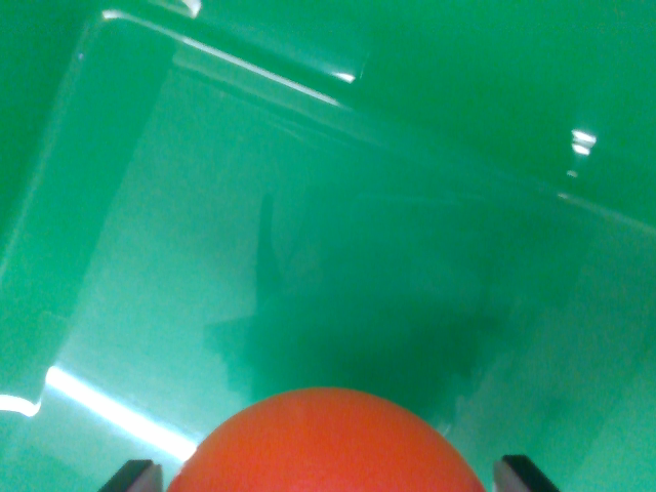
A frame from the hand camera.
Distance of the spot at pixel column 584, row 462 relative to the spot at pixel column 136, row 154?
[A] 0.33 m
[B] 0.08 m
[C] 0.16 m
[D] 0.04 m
[C]
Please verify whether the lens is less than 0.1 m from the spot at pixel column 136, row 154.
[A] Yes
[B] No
[B]
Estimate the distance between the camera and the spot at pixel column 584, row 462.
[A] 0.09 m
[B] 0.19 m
[B]
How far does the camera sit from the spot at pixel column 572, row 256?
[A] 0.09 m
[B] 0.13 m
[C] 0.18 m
[C]
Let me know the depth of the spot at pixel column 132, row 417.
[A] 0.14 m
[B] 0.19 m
[B]
